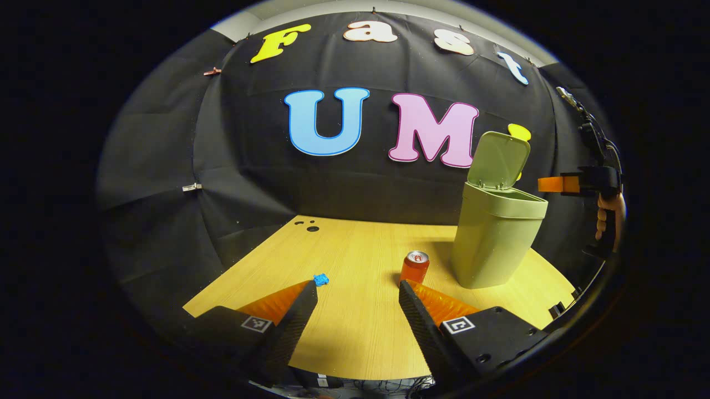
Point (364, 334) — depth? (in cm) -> Around 25.4 cm.
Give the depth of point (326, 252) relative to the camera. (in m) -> Estimated at 0.556 m.
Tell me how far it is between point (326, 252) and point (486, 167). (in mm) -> Approximately 588 mm.
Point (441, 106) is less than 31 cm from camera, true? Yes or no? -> no
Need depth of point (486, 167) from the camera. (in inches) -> Roughly 16.2 in.
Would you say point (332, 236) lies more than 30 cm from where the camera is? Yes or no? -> yes
